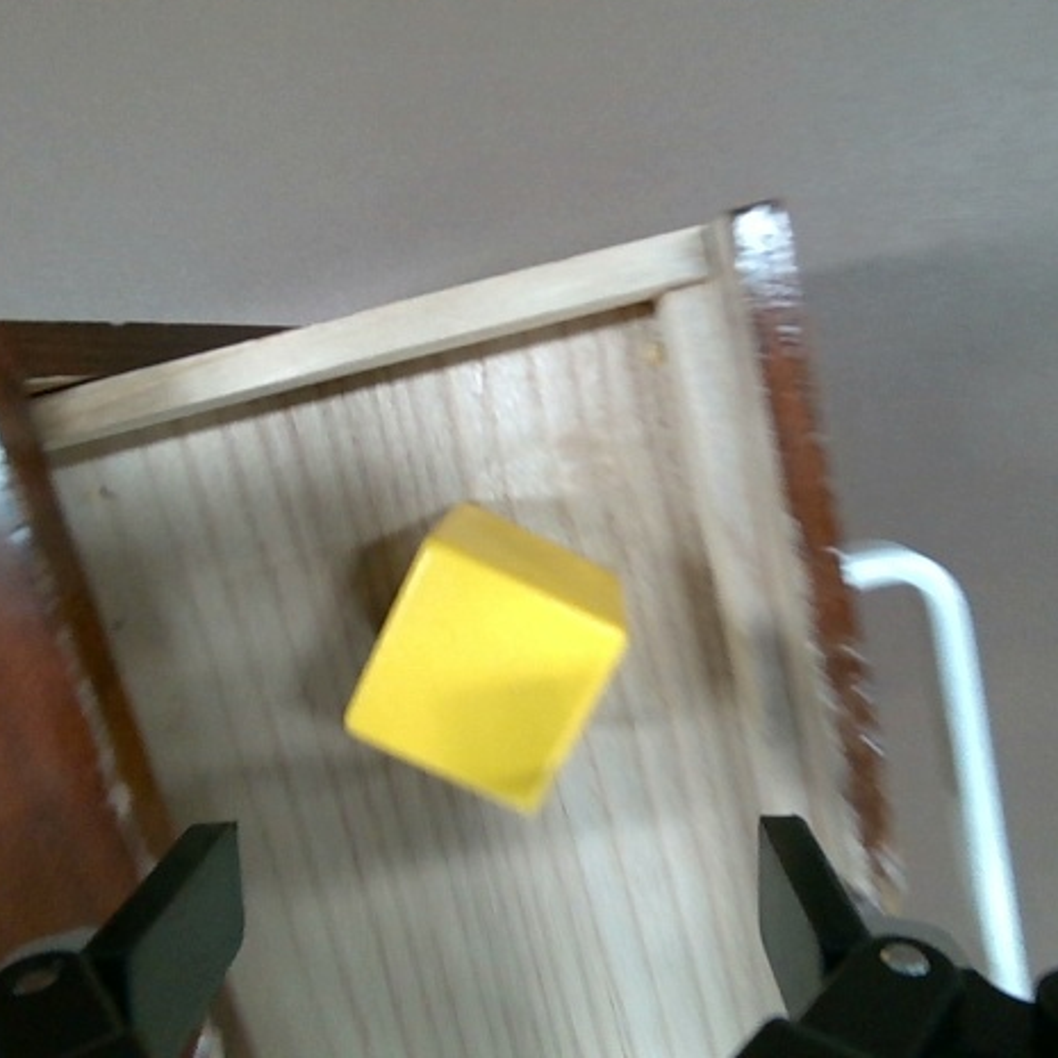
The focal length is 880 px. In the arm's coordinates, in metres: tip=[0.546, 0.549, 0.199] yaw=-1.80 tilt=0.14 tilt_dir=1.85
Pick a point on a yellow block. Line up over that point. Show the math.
Yellow block: pixel (490, 654)
Going straight down, the gripper lands at: (516, 789)
Error right in the picture ≈ -0.005 m
Error up in the picture ≈ 0.029 m
Picture right, in the arm's axes = (cos(yaw), sin(yaw)) = (cos(-1.80), sin(-1.80)) = (-0.227, -0.974)
Picture up, in the arm's axes = (-sin(yaw), cos(yaw)) = (0.974, -0.227)
Move = error right * picture right + error up * picture up = -0.005 * (-0.227, -0.974) + 0.029 * (0.974, -0.227) = (0.029, -0.002) m
New position = tip + move = (0.546, 0.549) + (0.029, -0.002) = (0.575, 0.547) m
Length of the move = sqrt(0.029^2 + (-0.002)^2) = 0.029 m
Lined up to begin with (within 0.02 m)? 0.029 >= 0.02, so no
